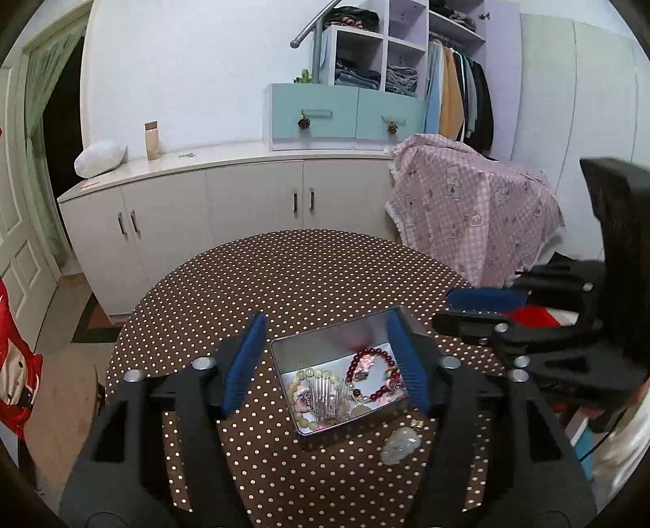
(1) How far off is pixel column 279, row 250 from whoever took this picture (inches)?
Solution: 17.5 inches.
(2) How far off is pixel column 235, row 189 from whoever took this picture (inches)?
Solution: 34.7 inches.
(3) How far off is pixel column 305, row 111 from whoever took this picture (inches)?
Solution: 35.2 inches.
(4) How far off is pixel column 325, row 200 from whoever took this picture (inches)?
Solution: 40.4 inches.
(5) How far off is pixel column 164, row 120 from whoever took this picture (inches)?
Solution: 38.9 inches.
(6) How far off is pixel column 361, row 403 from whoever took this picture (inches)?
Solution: 8.3 inches.
